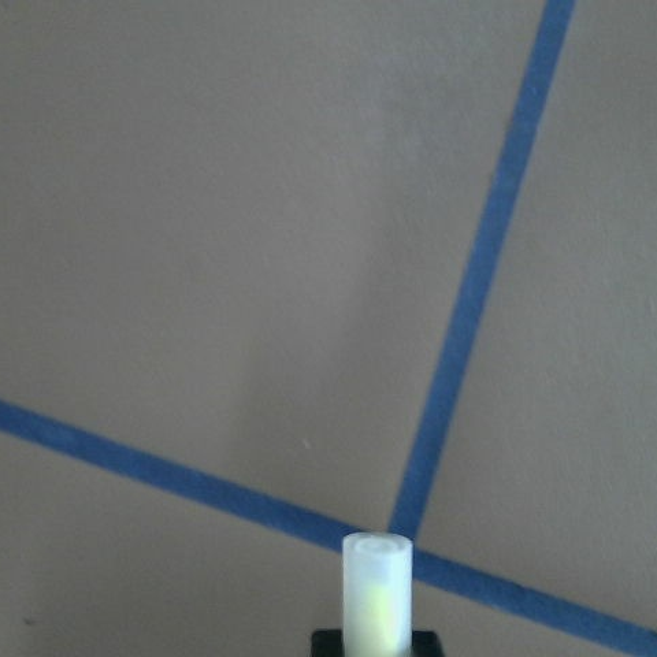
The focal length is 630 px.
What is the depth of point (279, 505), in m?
0.212
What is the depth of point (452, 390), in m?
0.215
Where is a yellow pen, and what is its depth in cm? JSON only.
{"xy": [375, 597], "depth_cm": 14.9}
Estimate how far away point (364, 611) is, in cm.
14.9
